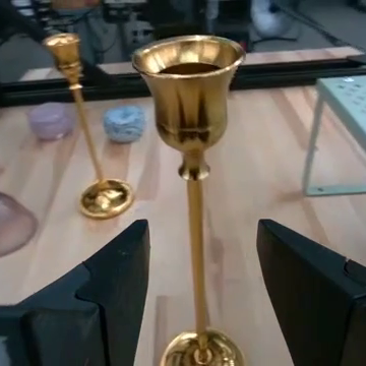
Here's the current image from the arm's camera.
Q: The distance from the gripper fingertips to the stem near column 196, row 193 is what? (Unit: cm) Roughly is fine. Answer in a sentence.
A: I estimate 2 centimetres.
